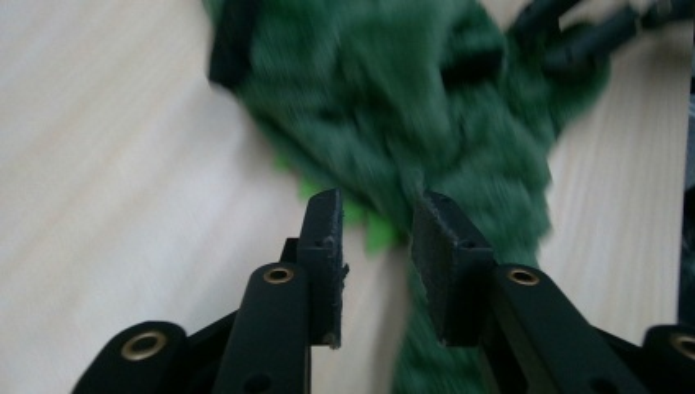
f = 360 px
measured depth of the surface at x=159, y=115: 7.3 in
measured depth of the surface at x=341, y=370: 6.0 in
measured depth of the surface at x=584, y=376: 1.9 in
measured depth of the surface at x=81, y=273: 6.0 in
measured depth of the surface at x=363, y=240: 6.8 in
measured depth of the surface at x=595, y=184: 7.9 in
